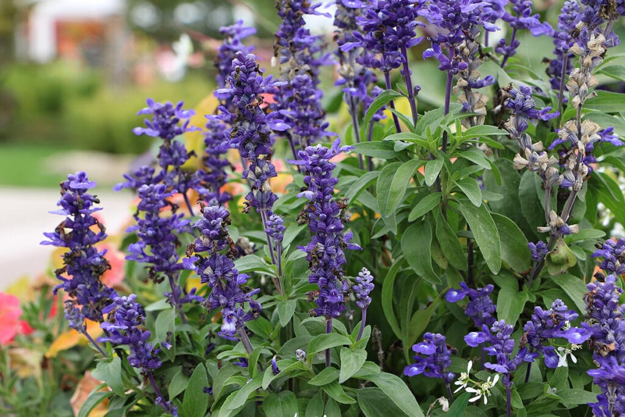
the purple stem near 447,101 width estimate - 0.3 cm
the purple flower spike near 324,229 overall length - 10.6 cm
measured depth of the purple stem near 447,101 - 67.9 cm
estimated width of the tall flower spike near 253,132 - 3.6 cm
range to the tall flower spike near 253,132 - 63.2 cm
